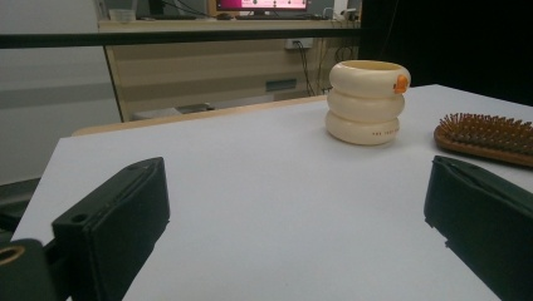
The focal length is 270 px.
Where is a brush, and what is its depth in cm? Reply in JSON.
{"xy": [484, 137], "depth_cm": 34.4}
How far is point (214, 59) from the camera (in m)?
1.460
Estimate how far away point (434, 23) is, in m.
1.394
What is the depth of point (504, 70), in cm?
113.6
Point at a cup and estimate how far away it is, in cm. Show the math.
Pixel: (367, 102)
Endpoints: (327, 98), (404, 106)
Size in pixels = √((404 - 327)² + (106 - 98)²) = 77 px
Physical size ≈ 10.0 cm
Distance from the camera = focal length × physical size / size in pixels = 270 × 10.0 / 77 = 35.1 cm
